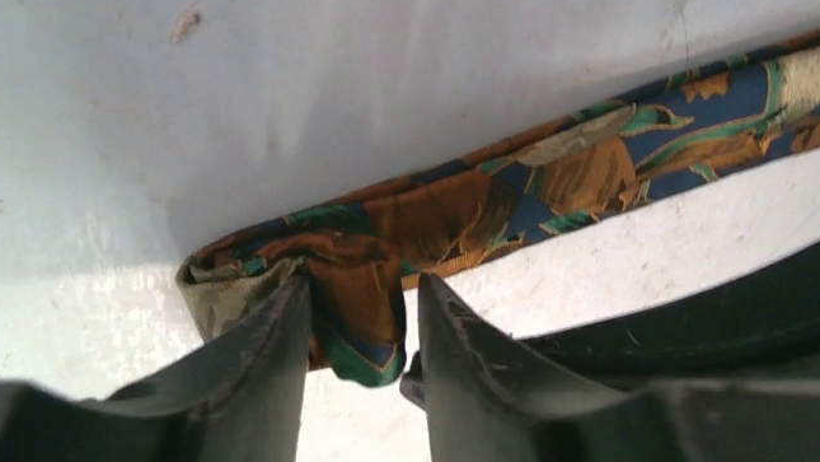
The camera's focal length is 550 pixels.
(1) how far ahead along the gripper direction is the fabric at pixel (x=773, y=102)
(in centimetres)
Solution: 7.4 centimetres in the pointing direction.
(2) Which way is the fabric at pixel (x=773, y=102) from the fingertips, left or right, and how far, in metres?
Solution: Roughly 0.151 metres to the right for the fabric at pixel (x=773, y=102).
